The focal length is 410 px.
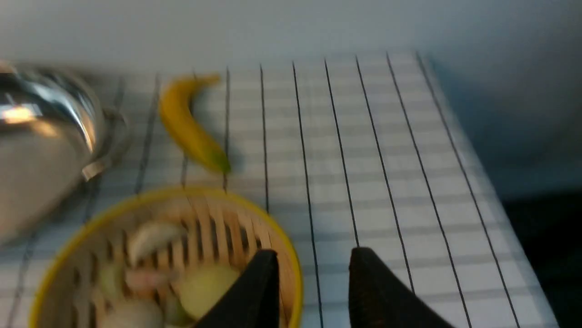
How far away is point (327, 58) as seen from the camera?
598 millimetres

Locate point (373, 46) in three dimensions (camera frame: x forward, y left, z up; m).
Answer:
(0.593, -0.106, 0.179)

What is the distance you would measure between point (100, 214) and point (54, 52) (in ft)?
0.732

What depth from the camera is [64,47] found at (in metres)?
0.522

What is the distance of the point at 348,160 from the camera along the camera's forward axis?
524mm

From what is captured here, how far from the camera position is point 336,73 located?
619mm

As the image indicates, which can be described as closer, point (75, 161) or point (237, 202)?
point (237, 202)

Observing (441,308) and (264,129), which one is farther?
(264,129)

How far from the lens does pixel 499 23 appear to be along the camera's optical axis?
58.7 cm

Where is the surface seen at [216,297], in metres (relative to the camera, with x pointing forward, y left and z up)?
(0.354, 0.071, -0.107)

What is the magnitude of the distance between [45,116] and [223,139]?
9.31 inches

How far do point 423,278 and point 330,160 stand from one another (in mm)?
180

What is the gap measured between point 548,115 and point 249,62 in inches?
22.99

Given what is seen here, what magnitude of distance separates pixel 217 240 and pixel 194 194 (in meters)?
0.055

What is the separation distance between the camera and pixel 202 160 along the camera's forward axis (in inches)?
19.41

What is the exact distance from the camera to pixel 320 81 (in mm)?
611

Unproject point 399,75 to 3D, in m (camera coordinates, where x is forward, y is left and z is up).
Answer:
(0.615, -0.149, 0.143)

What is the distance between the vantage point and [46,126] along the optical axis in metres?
0.547

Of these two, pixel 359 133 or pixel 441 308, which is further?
pixel 359 133

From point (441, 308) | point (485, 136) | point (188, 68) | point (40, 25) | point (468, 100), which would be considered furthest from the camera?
point (485, 136)

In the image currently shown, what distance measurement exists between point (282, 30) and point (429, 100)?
0.227 meters

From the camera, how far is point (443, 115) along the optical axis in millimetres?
567

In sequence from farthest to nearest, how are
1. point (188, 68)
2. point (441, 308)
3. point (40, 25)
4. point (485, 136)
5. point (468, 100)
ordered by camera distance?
point (485, 136) > point (468, 100) > point (188, 68) > point (40, 25) > point (441, 308)
